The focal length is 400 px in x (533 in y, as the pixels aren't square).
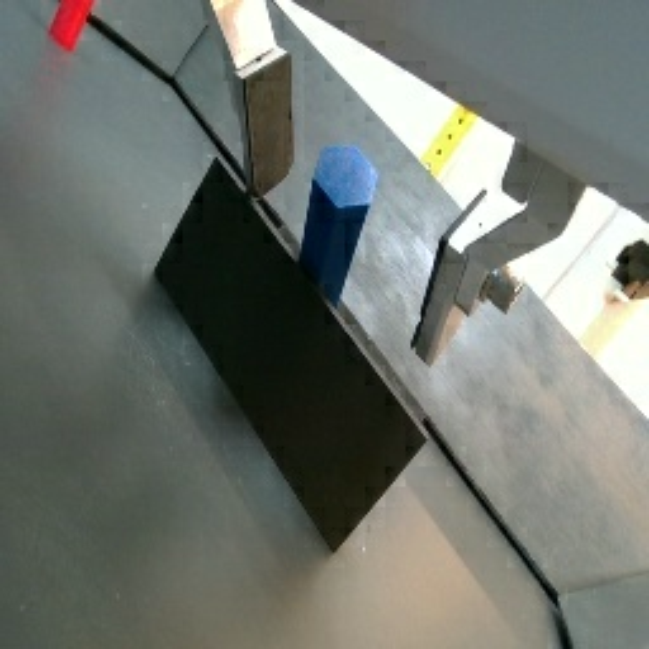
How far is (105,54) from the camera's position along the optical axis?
340 mm

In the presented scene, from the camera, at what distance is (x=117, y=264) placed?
0.160 meters

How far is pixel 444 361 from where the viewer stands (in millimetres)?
386

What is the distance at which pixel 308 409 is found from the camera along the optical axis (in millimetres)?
152

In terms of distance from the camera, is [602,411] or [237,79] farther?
[602,411]

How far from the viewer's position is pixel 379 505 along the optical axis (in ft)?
0.657

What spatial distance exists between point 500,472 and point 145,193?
329mm

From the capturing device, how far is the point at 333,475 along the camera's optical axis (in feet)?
0.487

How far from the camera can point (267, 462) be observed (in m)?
0.153

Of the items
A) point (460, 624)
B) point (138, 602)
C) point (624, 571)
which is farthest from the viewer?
point (624, 571)

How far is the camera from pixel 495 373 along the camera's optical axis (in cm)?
39.0

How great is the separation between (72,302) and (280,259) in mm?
72

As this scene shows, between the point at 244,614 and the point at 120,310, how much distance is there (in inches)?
3.54

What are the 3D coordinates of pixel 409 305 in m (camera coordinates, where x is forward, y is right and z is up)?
(0.404, 0.094, 0.017)

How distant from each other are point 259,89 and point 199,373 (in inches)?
3.24

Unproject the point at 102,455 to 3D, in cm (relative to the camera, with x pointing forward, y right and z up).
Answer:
(10.2, -5.5, -2.5)

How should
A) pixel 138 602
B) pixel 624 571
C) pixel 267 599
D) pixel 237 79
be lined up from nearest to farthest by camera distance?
1. pixel 138 602
2. pixel 267 599
3. pixel 237 79
4. pixel 624 571

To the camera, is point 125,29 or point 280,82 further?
point 125,29

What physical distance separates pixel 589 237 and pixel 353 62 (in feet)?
1.196

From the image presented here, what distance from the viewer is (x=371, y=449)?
143mm

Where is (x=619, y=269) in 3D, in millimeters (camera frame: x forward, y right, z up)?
(2293, 1768, 251)

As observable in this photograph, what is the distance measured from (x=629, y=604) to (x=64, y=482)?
38.3 cm

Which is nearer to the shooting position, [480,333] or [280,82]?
[280,82]
